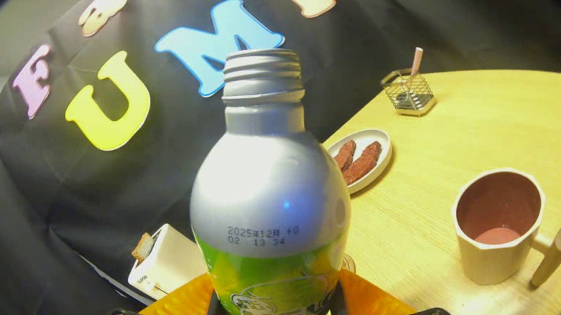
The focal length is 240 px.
How distant is the white toaster at (164, 260) from the wooden table at (459, 123), in cm? 63.1 centimetres
Which of the silver bottle at (269, 195) or the white toaster at (164, 260) is the shorter distance from the camera? the silver bottle
Can you tell me whether the white plate at (384, 159) or the point at (289, 258) is closer to the camera? the point at (289, 258)
I want to know how far the white plate at (384, 159) is from the silver bottle at (269, 195). I need it in cm. 36.5 centimetres
Who's closer to the camera, the wooden table at (459, 123) or the point at (124, 67)? the wooden table at (459, 123)
